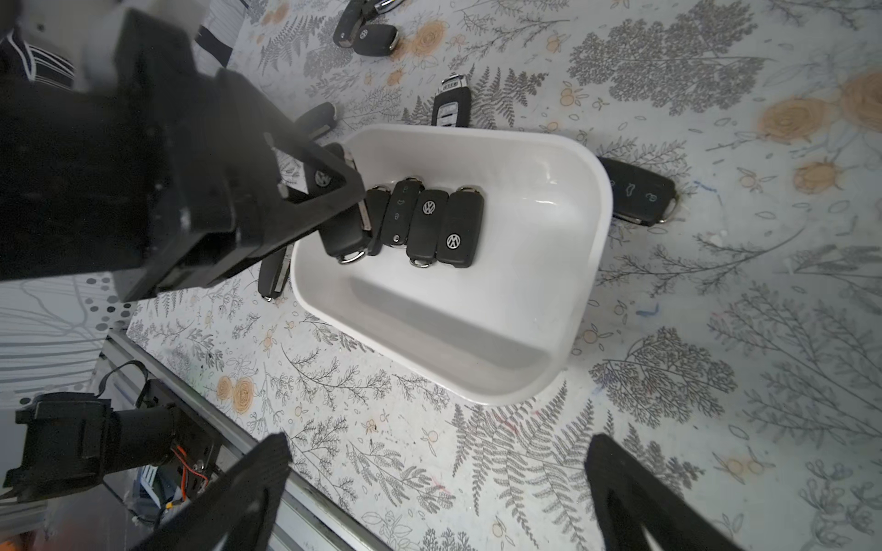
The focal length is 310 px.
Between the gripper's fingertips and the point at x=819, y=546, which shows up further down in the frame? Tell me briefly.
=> The point at x=819, y=546 is further down in the frame.
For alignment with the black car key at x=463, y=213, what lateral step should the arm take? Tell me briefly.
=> Looks like 2.2 cm right.
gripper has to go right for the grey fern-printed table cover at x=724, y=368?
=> yes
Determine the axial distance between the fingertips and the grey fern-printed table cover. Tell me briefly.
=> Still 8.1 cm.
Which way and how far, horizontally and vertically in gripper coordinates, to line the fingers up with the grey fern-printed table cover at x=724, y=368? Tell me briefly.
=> Move the gripper 17.1 cm right and 4.1 cm down.
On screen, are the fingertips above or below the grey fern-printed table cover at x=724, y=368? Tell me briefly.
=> In the image, the fingertips are below the grey fern-printed table cover at x=724, y=368.
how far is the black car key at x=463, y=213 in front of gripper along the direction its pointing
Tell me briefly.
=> 20.0 cm or so.
